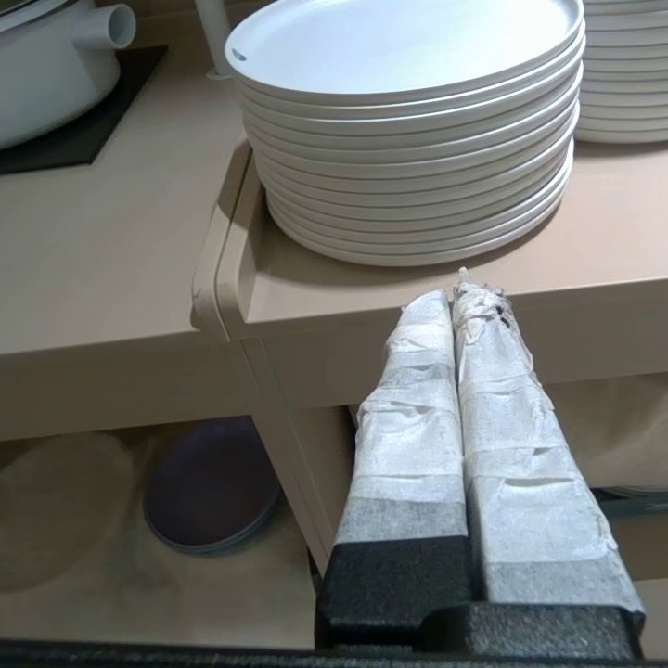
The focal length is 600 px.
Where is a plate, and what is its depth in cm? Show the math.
Location: (352, 52)
Endpoints: (226, 52), (559, 52)
Size in the image = 559 - 226 = 333 px
Real size ≈ 20.9 cm
Distance = focal length * real size / size in the image = 600 * 20.9 / 333 = 37.7 cm
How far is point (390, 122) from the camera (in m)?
0.32
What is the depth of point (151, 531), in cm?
72.8
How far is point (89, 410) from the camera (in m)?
0.44
